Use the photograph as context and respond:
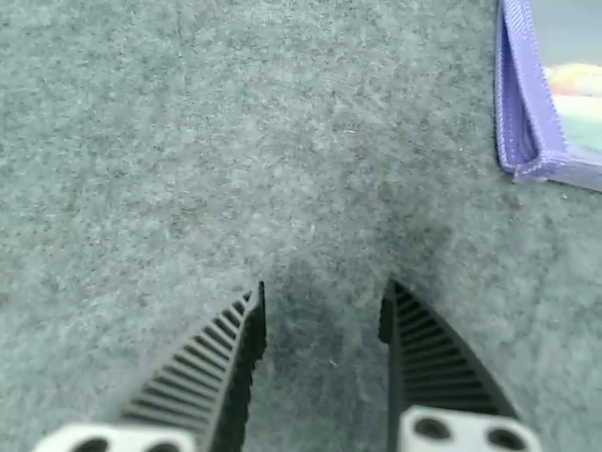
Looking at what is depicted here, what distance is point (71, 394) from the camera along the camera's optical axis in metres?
0.140

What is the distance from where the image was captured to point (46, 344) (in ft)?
0.470

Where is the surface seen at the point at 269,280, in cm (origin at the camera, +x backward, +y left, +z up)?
(-15.8, 1.1, -2.0)

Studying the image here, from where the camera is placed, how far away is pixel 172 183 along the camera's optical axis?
165 mm

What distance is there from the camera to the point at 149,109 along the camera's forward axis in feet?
0.570

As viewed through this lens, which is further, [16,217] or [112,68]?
[112,68]

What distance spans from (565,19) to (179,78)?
191 mm

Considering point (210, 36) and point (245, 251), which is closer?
point (245, 251)

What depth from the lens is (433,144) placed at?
0.602ft

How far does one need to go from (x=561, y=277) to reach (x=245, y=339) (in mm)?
135

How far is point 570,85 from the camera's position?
7.83 inches

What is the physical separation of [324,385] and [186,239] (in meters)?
0.073

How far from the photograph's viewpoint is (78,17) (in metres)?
0.183

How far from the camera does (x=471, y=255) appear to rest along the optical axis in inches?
6.69

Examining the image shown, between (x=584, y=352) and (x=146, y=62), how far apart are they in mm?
210

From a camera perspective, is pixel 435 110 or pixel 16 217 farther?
pixel 435 110

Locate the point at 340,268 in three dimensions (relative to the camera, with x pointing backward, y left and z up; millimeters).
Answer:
(-163, -16, -16)

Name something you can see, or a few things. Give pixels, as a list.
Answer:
- pouch (527, 113)
